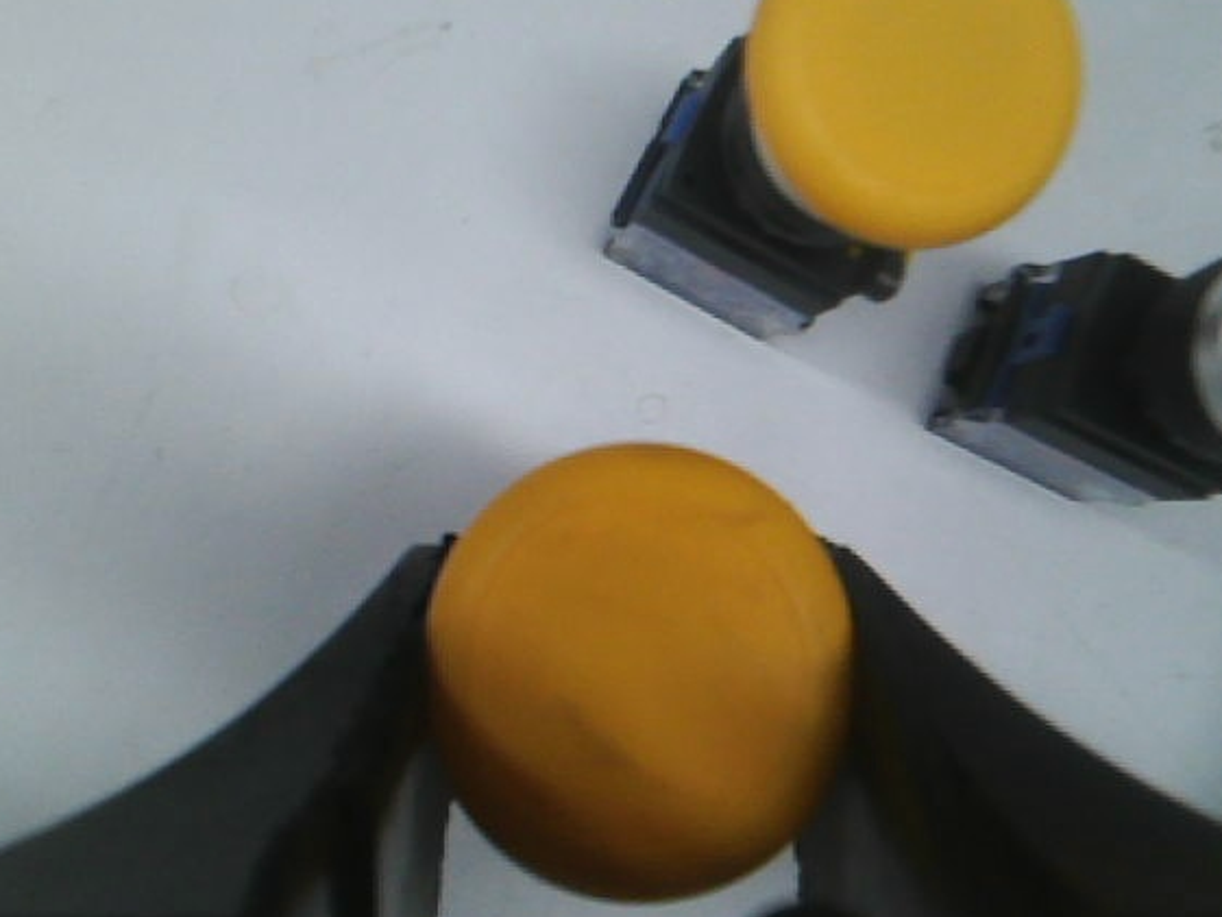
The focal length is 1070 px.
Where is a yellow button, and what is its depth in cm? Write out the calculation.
Pixel: (915, 68)
Endpoints: (746, 74), (1079, 74)
Size in pixels = 1079 - 746 = 333 px
True size ≈ 3.7 cm
Distance = focal length * true size / size in pixels = 1070 * 3.7 / 333 = 11.9 cm
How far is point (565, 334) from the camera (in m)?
0.182
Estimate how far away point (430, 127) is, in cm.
18.1
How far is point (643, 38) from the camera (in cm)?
19.1
